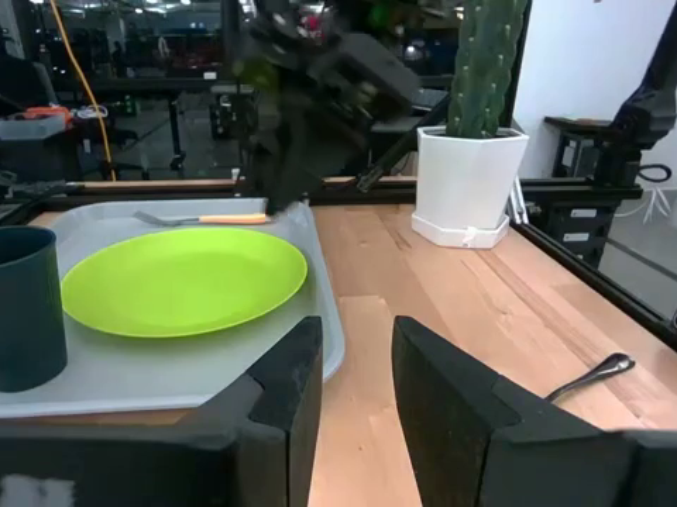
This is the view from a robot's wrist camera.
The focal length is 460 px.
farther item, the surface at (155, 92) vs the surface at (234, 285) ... surface at (155, 92)
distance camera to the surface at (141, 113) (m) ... 3.24
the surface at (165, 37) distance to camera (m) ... 3.19
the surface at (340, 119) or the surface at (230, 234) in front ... surface at (340, 119)
